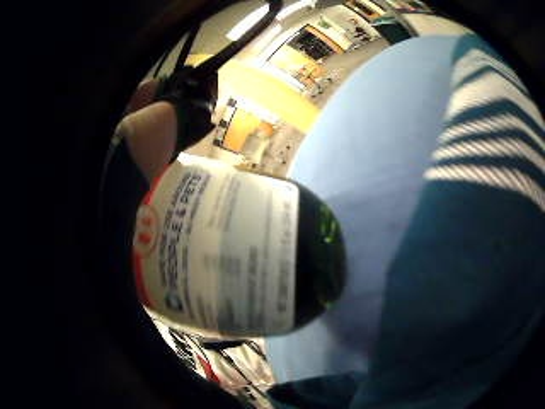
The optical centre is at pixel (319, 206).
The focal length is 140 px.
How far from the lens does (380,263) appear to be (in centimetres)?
6.5

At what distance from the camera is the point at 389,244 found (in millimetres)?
64

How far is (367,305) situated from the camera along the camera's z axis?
0.06m

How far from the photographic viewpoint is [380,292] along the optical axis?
5.9 centimetres

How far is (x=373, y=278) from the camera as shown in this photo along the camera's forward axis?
65 mm

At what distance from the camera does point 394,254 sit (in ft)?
0.20

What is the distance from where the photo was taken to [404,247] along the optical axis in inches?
2.28

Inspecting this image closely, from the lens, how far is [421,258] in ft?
0.16

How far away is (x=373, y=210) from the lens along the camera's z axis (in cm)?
7.7
